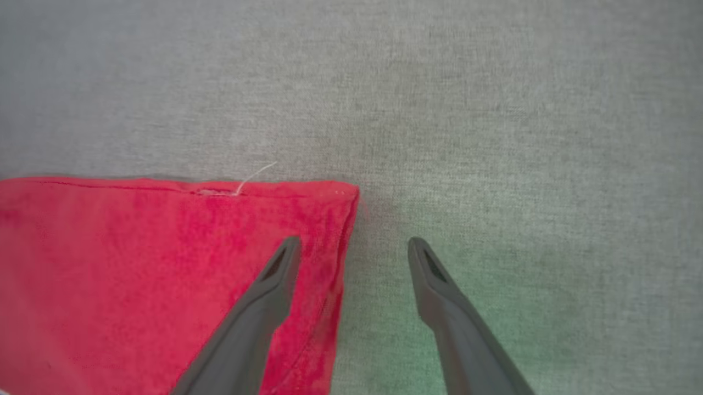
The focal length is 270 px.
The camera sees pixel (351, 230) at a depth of 127 millimetres.
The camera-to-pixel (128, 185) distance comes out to 145 millimetres.
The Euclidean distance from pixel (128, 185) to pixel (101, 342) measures 82 millimetres.
